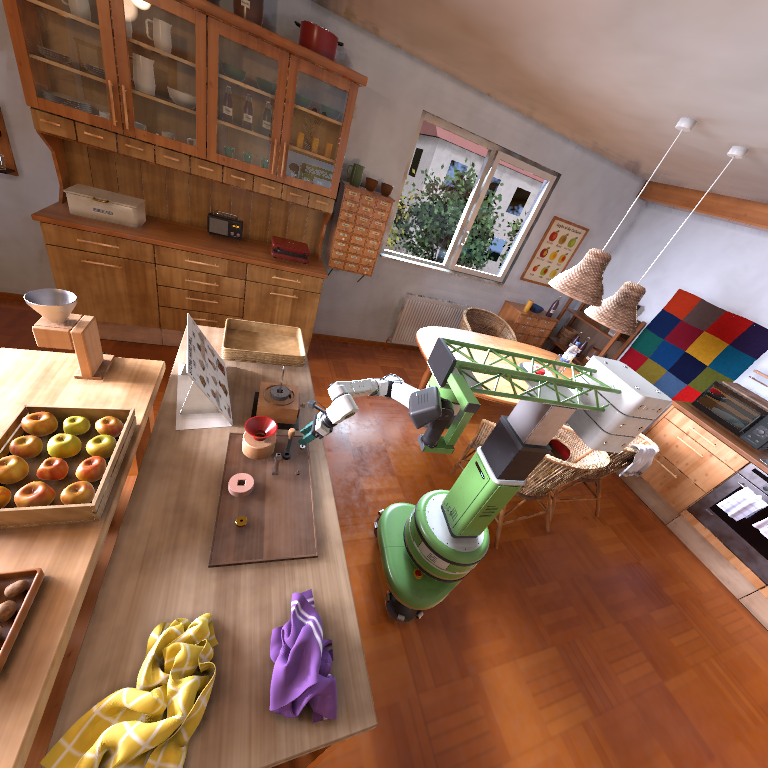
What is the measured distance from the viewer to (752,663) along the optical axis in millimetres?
2102

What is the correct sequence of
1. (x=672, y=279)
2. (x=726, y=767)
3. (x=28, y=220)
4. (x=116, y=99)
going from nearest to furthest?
(x=726, y=767) → (x=116, y=99) → (x=28, y=220) → (x=672, y=279)

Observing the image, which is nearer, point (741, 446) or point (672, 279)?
point (741, 446)

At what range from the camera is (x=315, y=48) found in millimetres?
2072

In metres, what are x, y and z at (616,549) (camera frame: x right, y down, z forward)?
(1.773, 1.262, 2.525)

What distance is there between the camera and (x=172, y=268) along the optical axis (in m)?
2.42

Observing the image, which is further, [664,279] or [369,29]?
[664,279]

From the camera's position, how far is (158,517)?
96.8cm

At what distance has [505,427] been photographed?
1327 mm

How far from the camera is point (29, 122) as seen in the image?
212.3 centimetres

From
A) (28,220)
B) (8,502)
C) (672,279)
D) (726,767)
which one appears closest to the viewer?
(8,502)

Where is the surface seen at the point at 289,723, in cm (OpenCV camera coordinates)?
(-20.5, 73.8, 72.0)

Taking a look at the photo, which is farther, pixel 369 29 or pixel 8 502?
pixel 369 29

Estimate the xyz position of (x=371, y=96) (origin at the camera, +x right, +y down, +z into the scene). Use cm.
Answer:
(-9.5, -218.4, 251.6)

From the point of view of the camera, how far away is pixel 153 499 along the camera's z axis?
39.53 inches

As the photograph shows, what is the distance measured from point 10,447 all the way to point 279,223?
8.262 ft

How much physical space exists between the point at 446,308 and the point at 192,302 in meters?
2.52

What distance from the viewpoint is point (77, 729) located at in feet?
2.05

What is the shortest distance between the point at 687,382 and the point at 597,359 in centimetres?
298.6

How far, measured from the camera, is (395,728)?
1.36m

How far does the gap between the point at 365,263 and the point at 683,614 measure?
3.58m

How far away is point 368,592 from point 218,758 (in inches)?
46.12

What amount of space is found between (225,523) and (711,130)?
2984 mm
